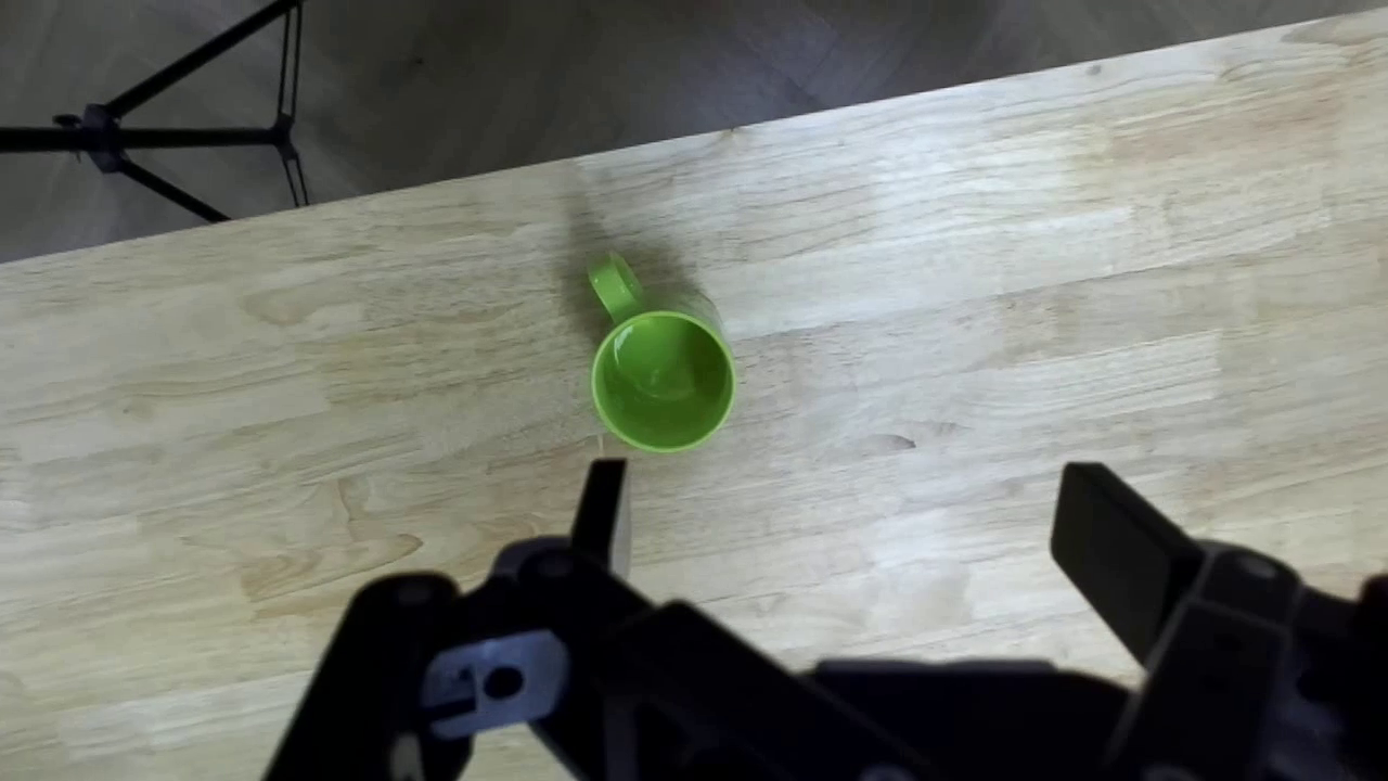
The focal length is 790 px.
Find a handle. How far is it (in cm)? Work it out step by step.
Location: (609, 272)
Endpoints: (599, 260), (634, 315)
Span in pixels = sqrt((634 - 599)^2 + (315 - 260)^2) = 65 px
Physical span: about 3.8 cm
Depth = focal length * physical span / span in pixels = 790 * 3.8 / 65 = 46.2 cm
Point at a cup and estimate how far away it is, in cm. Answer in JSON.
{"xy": [663, 361], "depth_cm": 54.5}
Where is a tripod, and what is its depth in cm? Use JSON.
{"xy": [89, 133], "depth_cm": 75.0}
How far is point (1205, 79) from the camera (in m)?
0.505
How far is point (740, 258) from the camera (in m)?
0.535
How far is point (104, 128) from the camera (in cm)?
75.9
